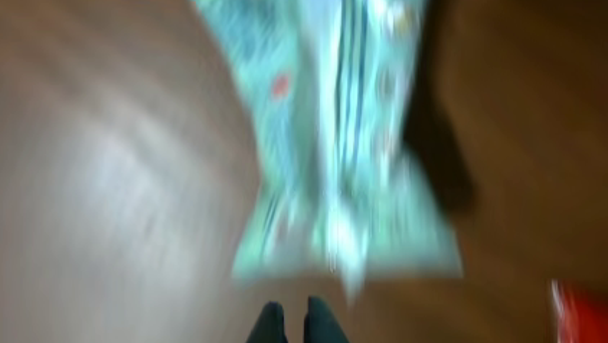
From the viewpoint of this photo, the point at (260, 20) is 15.2 cm away.
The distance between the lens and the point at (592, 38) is 17.1 cm.
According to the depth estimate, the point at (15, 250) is 21.9 cm from the camera.
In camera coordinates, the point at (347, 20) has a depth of 14.7 cm.
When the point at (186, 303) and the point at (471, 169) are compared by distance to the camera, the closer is the point at (471, 169).
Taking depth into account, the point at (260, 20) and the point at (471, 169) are 10.3 cm apart.
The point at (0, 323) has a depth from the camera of 23.6 cm.
